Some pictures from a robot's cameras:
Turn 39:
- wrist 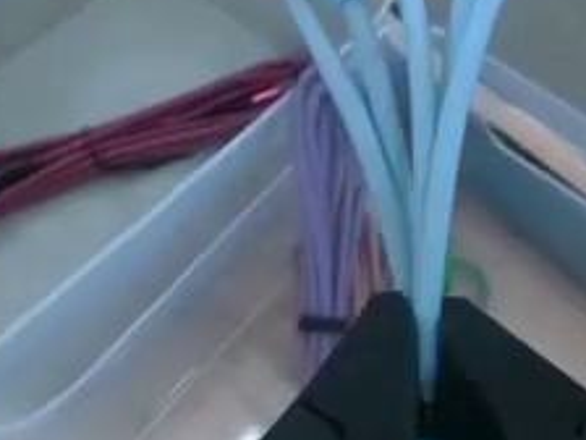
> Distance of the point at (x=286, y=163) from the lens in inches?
Approx. 10.1 inches.
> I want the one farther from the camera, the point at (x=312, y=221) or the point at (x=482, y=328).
The point at (x=312, y=221).
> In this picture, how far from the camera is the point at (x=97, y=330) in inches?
Approx. 8.8 inches.
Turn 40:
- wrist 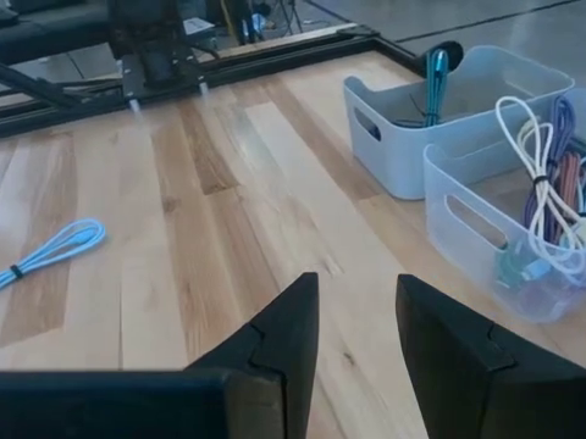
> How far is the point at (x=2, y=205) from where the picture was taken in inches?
Approx. 18.1 inches.
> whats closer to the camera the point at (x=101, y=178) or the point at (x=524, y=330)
The point at (x=524, y=330).
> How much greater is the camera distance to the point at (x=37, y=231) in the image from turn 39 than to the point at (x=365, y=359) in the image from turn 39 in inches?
Approx. 8.5 inches.
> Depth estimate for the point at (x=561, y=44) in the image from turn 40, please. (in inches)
Approx. 109.9 inches.
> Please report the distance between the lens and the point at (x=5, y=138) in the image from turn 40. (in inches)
Approx. 23.4 inches.
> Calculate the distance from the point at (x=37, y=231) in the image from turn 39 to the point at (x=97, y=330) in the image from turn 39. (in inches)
Approx. 3.5 inches.
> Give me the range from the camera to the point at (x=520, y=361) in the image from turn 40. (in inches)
Approx. 2.3 inches.
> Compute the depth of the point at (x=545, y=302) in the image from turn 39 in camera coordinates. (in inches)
Approx. 11.4 inches.
